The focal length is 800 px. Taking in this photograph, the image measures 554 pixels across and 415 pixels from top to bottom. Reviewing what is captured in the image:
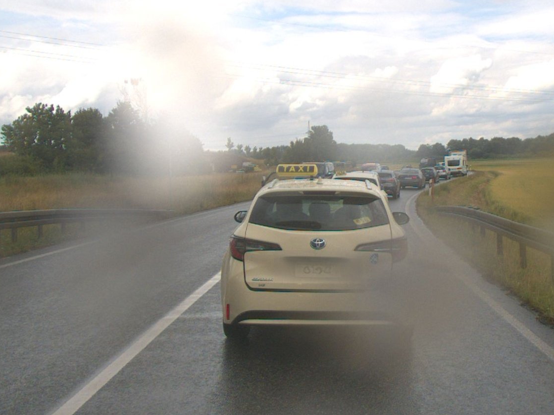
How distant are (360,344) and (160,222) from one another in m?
18.0

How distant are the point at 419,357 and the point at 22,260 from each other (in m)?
9.30

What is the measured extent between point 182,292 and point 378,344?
4.05m

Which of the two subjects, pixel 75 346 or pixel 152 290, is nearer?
pixel 75 346

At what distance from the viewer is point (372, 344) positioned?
6.52 metres

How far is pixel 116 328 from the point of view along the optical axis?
8141 mm

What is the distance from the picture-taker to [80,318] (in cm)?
865

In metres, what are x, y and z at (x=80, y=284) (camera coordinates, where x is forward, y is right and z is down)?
(11.31, -2.69, 1.00)

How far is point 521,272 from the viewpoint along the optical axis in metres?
11.4

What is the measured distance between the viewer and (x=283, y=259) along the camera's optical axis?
643 centimetres

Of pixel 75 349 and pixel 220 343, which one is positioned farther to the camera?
pixel 75 349

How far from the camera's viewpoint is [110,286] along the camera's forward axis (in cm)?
1120

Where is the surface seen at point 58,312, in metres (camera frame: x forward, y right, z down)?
(8.94, -2.37, 1.09)

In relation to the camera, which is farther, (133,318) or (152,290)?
(152,290)

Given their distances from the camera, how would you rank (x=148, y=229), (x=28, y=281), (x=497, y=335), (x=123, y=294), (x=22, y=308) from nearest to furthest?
1. (x=497, y=335)
2. (x=22, y=308)
3. (x=123, y=294)
4. (x=28, y=281)
5. (x=148, y=229)

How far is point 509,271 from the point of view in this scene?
1140cm

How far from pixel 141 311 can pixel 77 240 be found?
9.39 m

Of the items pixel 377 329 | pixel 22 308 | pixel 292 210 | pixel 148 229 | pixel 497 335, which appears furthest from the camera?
pixel 148 229

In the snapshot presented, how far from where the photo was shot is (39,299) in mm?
10035

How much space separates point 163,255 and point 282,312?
9278 millimetres

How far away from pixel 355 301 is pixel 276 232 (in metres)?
0.83

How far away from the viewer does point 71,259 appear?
14.4 meters

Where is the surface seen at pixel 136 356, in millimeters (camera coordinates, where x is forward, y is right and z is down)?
(6930, -1177, 1203)
